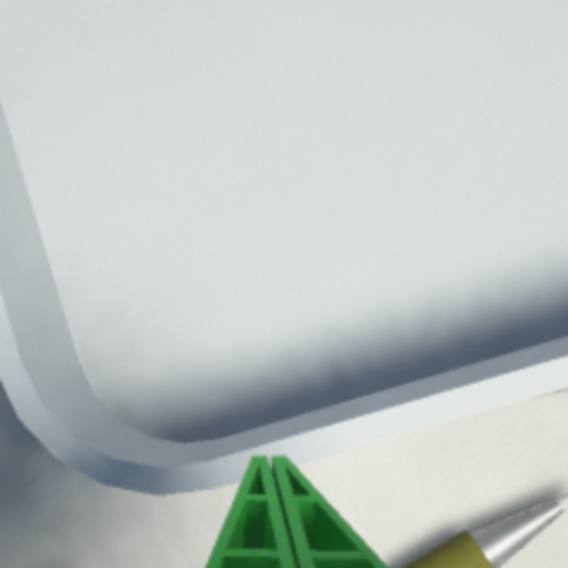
Can you estimate how far point [209, 365] is from the bin @ [351, 55]? [cm] Return JSON.
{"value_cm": 9.6}
At what distance from the camera does the bin @ [351, 55] appear? [cm] Return JSON.
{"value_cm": 25.2}
Find out if point [318, 79] is farther than 46 centimetres from the camera
Return JSON.
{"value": false}
distance camera point [287, 237]
[cm] Return JSON.
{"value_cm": 24.6}
what depth is point [150, 266] at
[cm] Return JSON.
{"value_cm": 24.4}
Need depth of point [540, 218] from the camera. [cm] Return JSON.
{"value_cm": 24.9}
how far away is point [415, 43] from the camera in this shot
[cm] Return JSON.
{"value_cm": 25.3}
What's the range from the camera to point [209, 365]? [cm] Return JSON.
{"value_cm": 24.2}
